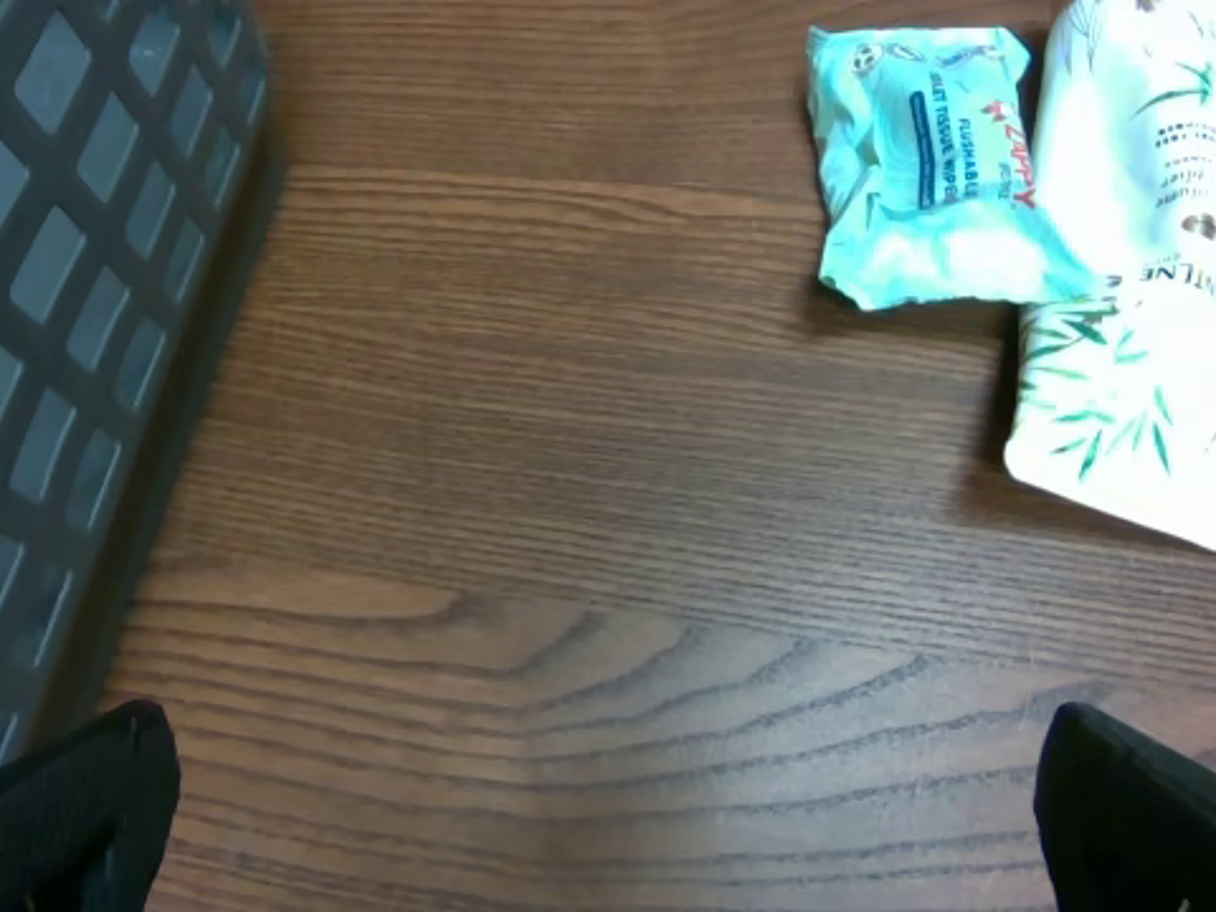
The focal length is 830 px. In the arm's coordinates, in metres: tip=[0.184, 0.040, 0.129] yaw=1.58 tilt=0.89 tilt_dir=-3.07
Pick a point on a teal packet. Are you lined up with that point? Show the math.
Teal packet: pixel (941, 236)
Spot straight below the gripper: (629, 799)
Gap right in the image ≈ 0.097 m
Gap up in the image ≈ 0.157 m
Image right, in the arm's axes = (cos(yaw), sin(yaw)) = (cos(1.58), sin(1.58)) = (-0.009, 1.000)
Image up, in the arm's axes = (-sin(yaw), cos(yaw)) = (-1.000, -0.009)
Move = gap right × image right + gap up × image up = 0.097 × (-0.009, 1.000) + 0.157 × (-1.000, -0.009) = (-0.158, 0.096) m
Goal = tip + move = (0.184, 0.040) + (-0.158, 0.096) = (0.026, 0.136) m
Distance to move = √((-0.158)² + 0.096²) = 0.185 m
Lined up (within 0.02 m)? 0.185 ≥ 0.02, so no
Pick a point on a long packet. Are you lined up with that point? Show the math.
Long packet: pixel (1123, 442)
Spot straight below the gripper: (629, 799)
Gap right in the image ≈ 0.138 m
Gap up in the image ≈ 0.091 m
Image right, in the arm's axes = (cos(yaw), sin(yaw)) = (cos(1.58), sin(1.58)) = (-0.009, 1.000)
Image up, in the arm's axes = (-sin(yaw), cos(yaw)) = (-1.000, -0.009)
Move = gap right × image right + gap up × image up = 0.138 × (-0.009, 1.000) + 0.091 × (-1.000, -0.009) = (-0.092, 0.137) m
Goal = tip + move = (0.184, 0.040) + (-0.092, 0.137) = (0.092, 0.177) m
Distance to move = √((-0.092)² + 0.137²) = 0.165 m
Lined up (within 0.02 m)? 0.165 ≥ 0.02, so no
